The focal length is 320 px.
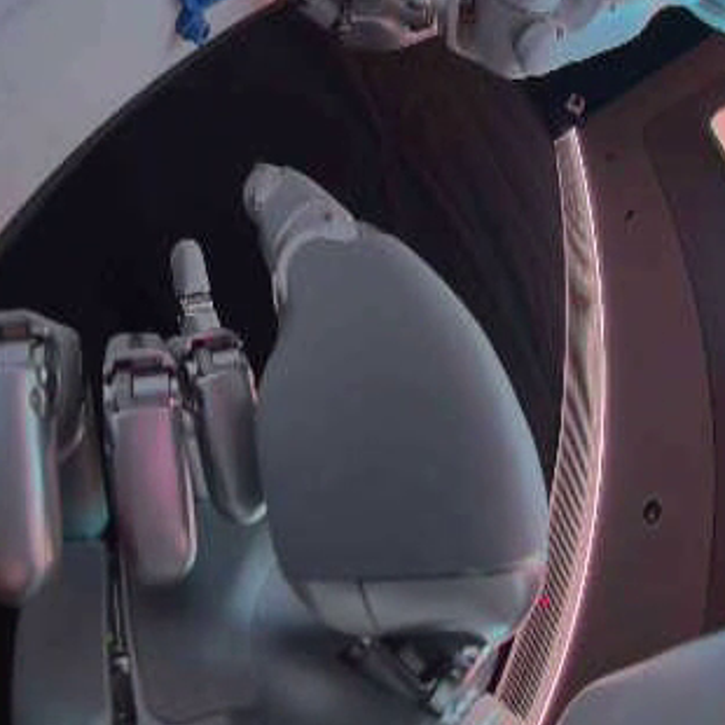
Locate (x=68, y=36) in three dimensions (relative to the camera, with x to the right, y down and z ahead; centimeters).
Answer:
(-13.0, -12.2, 6.8)

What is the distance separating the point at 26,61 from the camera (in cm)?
5.3

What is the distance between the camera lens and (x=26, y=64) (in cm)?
5.4

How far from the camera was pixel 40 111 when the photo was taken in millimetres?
79

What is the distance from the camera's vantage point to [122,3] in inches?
3.33

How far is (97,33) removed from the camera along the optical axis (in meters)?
0.083

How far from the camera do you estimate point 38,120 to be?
81 mm

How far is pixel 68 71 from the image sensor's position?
8.2 centimetres

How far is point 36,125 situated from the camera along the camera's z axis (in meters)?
0.081

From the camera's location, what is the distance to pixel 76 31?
6.9 centimetres
